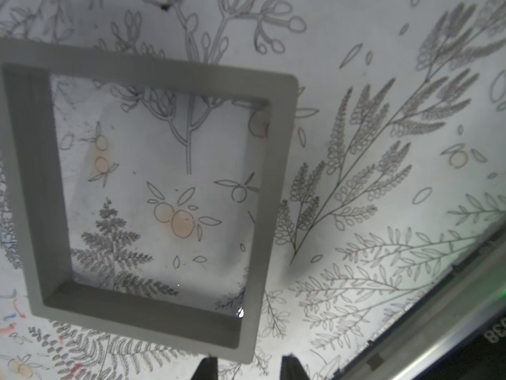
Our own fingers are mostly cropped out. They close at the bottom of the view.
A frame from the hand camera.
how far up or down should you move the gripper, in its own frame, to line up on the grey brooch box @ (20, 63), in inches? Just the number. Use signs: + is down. -3.8
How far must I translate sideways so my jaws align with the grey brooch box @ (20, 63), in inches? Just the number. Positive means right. -3.2
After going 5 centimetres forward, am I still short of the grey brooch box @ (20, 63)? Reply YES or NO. NO
